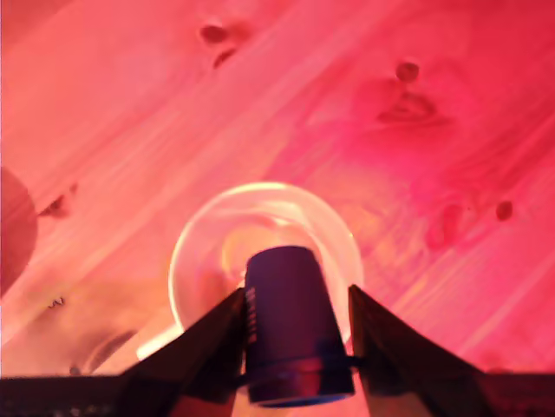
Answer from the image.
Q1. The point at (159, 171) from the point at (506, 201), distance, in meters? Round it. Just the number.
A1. 0.22

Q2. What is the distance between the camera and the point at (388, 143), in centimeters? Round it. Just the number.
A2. 26

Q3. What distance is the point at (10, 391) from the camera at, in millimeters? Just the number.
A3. 58

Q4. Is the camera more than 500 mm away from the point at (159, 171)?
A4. No

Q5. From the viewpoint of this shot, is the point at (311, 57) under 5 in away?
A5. No

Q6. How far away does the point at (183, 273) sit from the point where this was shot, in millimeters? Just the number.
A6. 169

